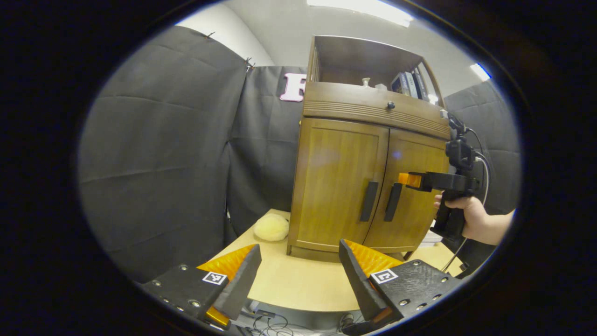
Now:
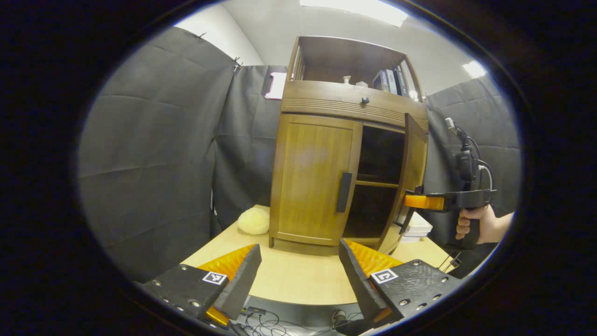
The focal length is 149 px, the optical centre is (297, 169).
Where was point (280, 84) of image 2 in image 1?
[295, 85]
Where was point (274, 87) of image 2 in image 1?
[288, 88]
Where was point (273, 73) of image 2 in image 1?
[287, 74]
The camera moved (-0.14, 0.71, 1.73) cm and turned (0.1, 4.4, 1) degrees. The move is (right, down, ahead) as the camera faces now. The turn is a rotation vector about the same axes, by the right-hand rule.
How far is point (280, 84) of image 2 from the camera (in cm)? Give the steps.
In image 1: (295, 85)
Lens distortion: too large to triangulate
Depth by eye ~ 96.6 cm
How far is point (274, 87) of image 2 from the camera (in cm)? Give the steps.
In image 1: (288, 88)
Lens distortion: too large to triangulate
Depth by eye ~ 96.7 cm
